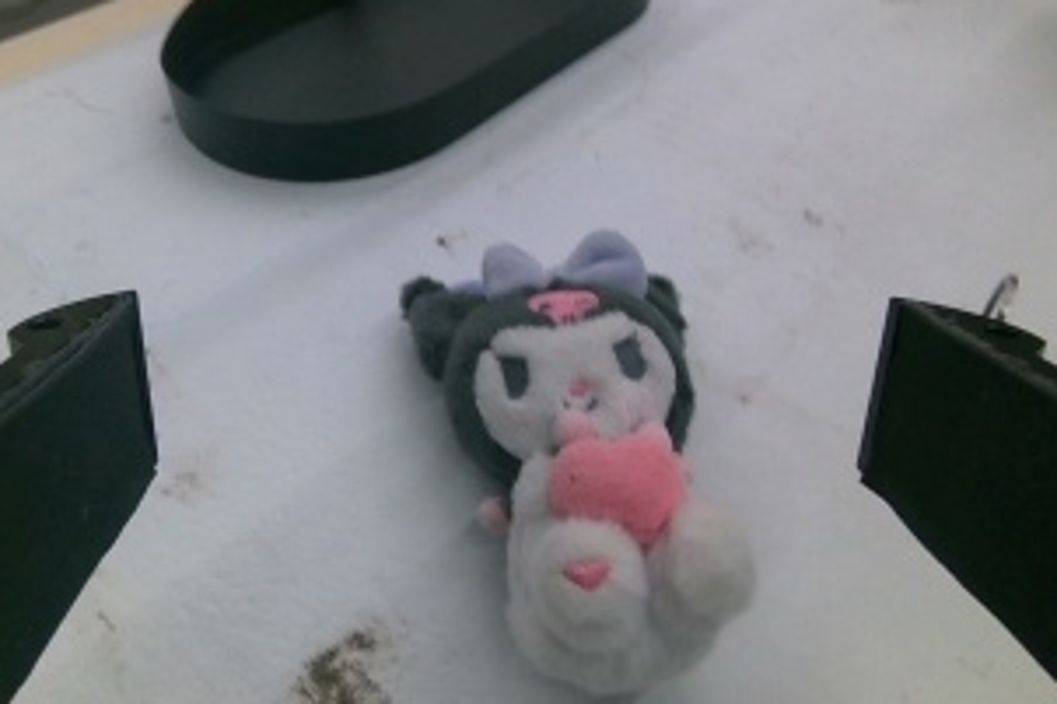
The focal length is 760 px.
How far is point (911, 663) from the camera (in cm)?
18.4
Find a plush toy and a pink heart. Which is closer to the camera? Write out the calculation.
Plush toy: pixel (547, 344), depth: about 18.9 cm
Pink heart: pixel (617, 481), depth: about 15.8 cm
Depths: 15.8 < 18.9
Closer: pink heart
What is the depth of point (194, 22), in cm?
37.0
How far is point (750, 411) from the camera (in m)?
0.235
